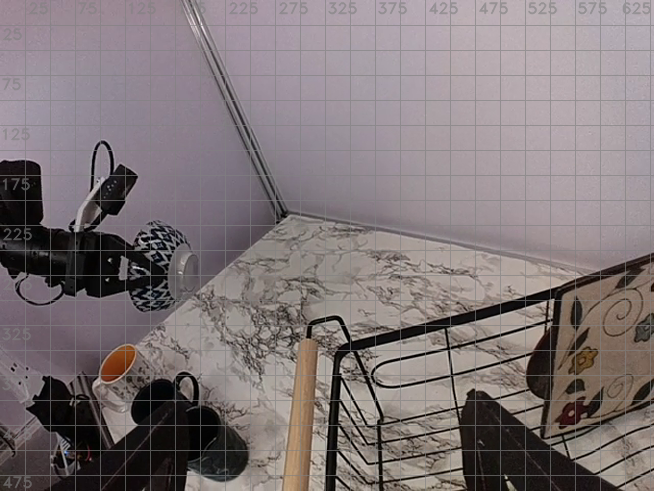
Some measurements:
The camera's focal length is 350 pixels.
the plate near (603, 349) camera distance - 24.4 centimeters.
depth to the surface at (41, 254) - 30.0 centimeters.
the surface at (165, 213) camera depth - 82.9 centimeters.
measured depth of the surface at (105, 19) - 60.7 centimeters.
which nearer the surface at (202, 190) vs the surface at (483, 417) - The surface at (483, 417).
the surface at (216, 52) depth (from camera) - 81.3 centimeters.
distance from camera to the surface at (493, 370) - 41.4 centimeters.
